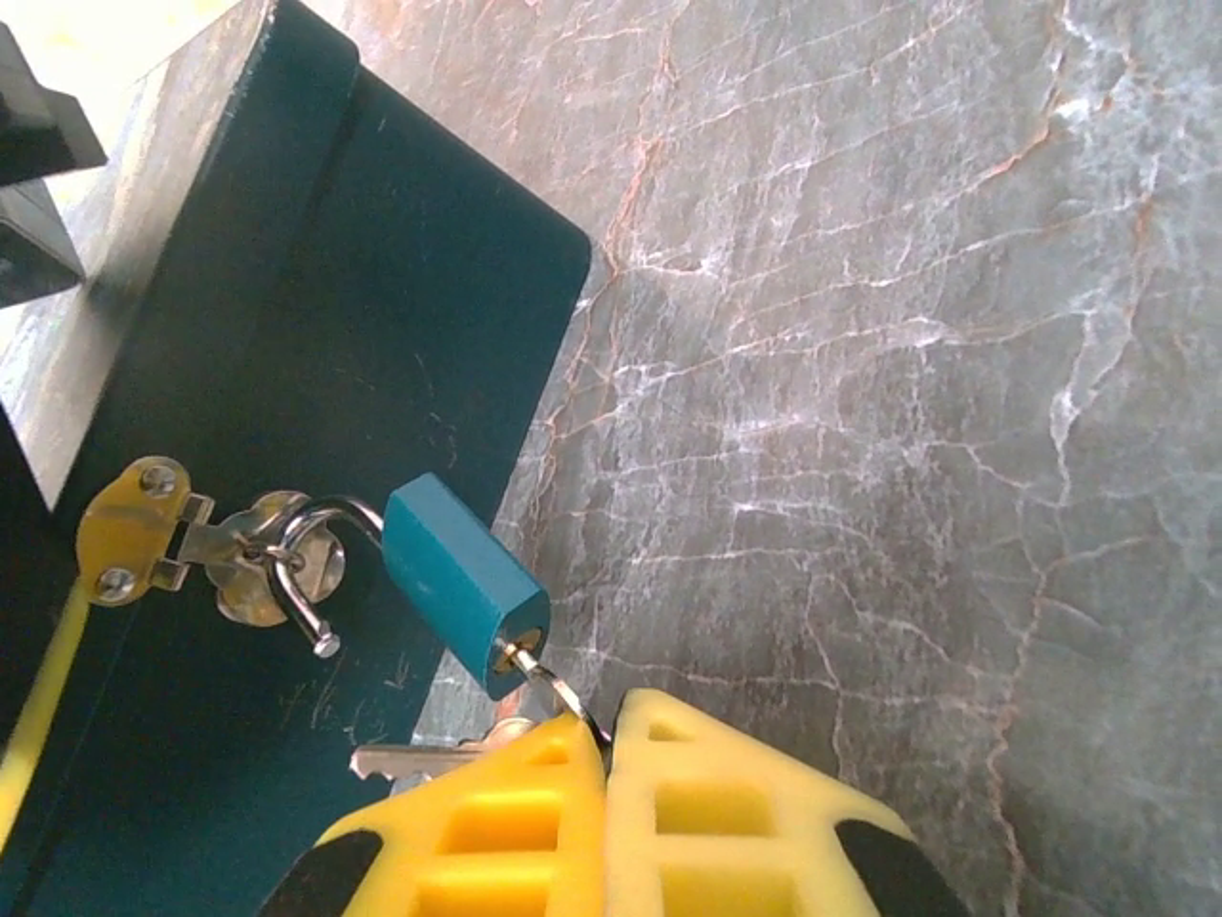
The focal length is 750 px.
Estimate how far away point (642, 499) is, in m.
0.131
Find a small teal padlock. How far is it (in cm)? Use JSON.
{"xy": [468, 587], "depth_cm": 9.7}
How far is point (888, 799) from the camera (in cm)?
9.0
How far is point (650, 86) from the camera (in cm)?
16.7
